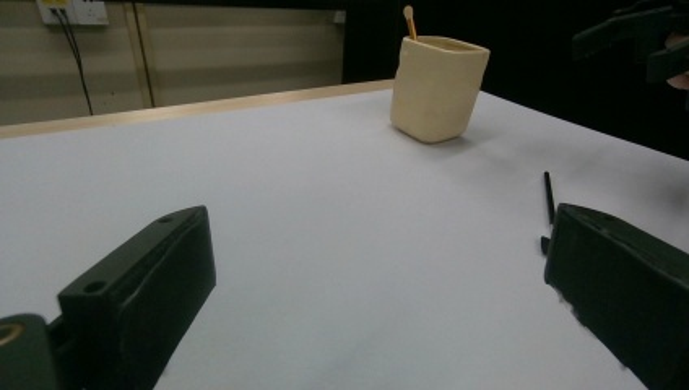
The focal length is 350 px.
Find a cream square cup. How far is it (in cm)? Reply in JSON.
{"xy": [439, 77], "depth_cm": 38.3}
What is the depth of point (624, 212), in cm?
34.8
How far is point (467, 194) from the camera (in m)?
0.34
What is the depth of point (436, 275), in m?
0.24
